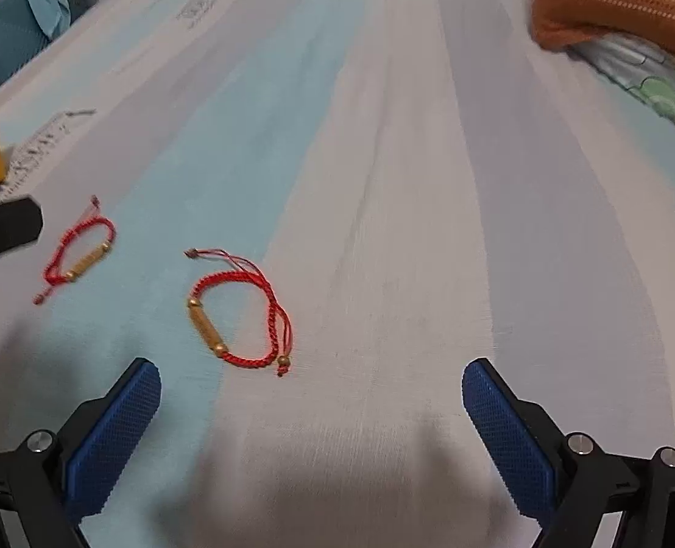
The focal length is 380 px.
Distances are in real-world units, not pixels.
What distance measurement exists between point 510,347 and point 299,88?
0.353m

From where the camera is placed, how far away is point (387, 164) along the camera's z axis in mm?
307

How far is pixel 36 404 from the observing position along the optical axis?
0.570 feet

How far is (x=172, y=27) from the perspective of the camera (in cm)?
59.3

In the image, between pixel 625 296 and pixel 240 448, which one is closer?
pixel 240 448

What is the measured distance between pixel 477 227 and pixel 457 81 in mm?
266

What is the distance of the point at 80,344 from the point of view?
0.202m

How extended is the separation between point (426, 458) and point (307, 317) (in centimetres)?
10.4

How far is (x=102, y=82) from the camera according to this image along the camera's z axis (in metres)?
0.473

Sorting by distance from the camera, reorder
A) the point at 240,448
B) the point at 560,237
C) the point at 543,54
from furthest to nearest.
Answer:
1. the point at 543,54
2. the point at 560,237
3. the point at 240,448

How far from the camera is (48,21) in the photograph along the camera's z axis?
0.657 metres

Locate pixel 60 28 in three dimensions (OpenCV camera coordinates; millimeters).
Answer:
(-826, -736, 711)

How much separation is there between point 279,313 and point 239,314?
0.025m

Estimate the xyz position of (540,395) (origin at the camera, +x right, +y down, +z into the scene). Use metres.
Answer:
(0.117, 0.070, 0.185)

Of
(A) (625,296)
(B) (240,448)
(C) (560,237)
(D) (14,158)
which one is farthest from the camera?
(D) (14,158)

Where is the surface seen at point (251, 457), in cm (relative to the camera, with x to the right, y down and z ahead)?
(-4.2, 9.2, 16.9)

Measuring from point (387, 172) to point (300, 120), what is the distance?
11.6 centimetres

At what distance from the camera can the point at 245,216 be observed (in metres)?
0.269

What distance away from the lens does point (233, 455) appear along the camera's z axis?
0.555 ft

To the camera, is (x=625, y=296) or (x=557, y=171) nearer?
(x=625, y=296)

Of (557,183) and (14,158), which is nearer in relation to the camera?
(557,183)

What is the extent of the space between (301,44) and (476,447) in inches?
21.40

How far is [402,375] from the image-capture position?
0.195m
